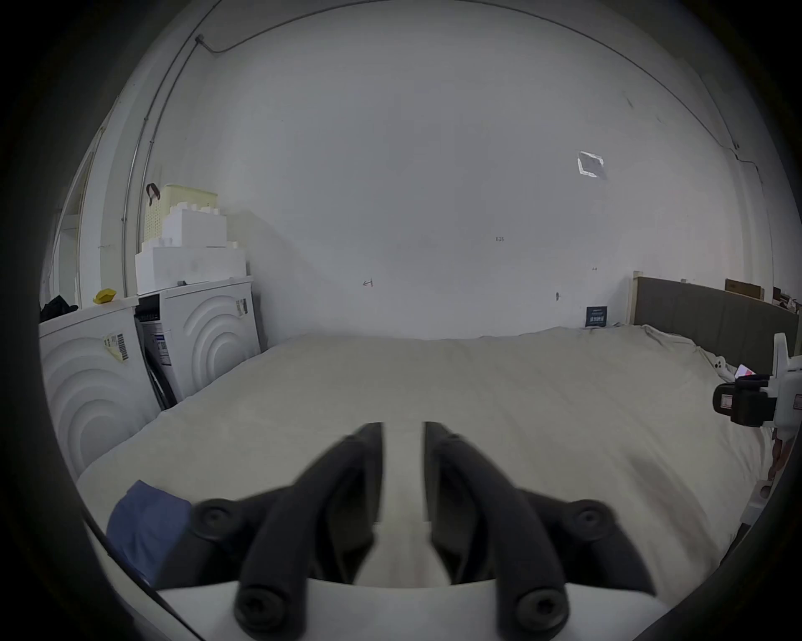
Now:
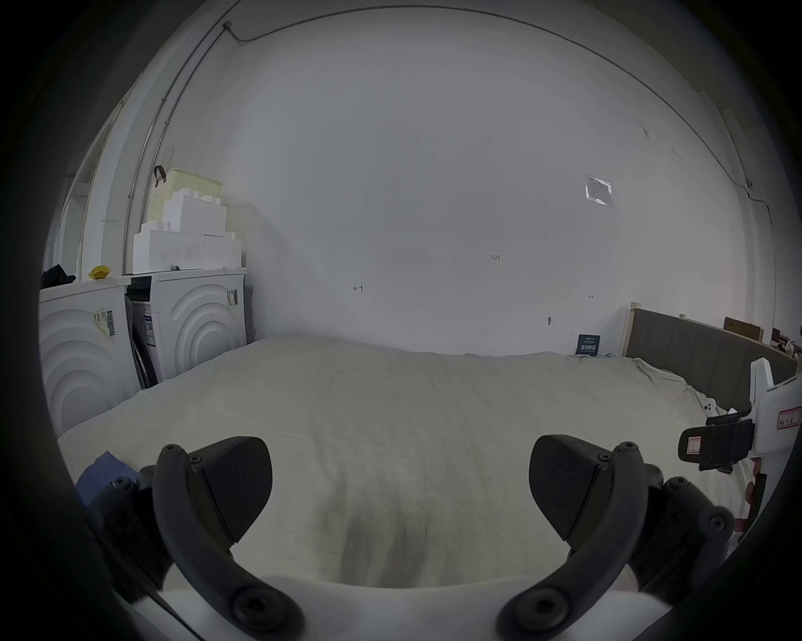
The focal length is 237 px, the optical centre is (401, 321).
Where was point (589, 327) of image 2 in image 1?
[595, 299]
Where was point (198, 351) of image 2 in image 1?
[214, 364]
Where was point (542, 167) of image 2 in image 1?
[535, 147]
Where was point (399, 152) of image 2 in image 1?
[394, 145]
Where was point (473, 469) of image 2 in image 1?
[516, 442]
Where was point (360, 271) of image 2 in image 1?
[369, 266]
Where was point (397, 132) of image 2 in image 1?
[389, 125]
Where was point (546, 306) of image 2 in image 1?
[553, 282]
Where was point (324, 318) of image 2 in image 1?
[337, 317]
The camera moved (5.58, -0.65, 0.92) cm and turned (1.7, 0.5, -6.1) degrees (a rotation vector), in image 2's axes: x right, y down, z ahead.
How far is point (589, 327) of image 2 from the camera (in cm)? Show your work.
Same point in image 1: (595, 299)
Lens distortion: too large to triangulate
Estimated depth: about 105.7 cm
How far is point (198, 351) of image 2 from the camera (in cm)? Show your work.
Same point in image 1: (214, 364)
Lens distortion: too large to triangulate
Estimated depth: about 72.4 cm
